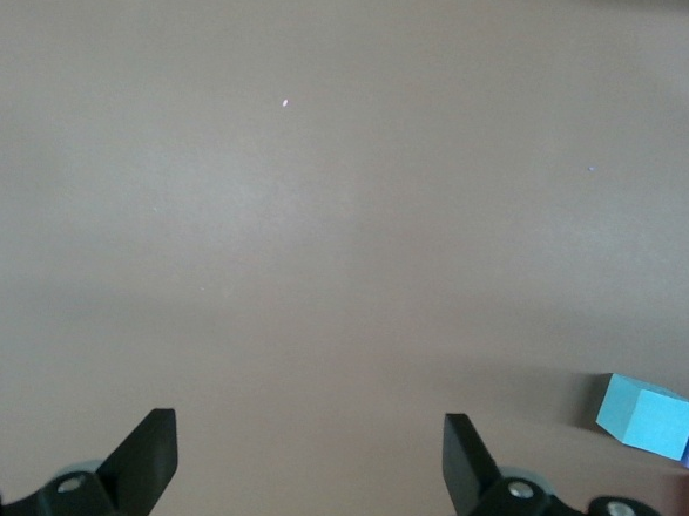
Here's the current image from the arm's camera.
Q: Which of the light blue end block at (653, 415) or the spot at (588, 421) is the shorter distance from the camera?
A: the light blue end block at (653, 415)
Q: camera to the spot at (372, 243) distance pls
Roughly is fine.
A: about 540 mm
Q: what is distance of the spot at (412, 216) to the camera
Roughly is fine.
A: about 536 mm
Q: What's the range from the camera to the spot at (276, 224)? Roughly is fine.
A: about 550 mm
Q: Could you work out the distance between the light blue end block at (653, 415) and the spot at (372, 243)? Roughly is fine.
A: about 339 mm
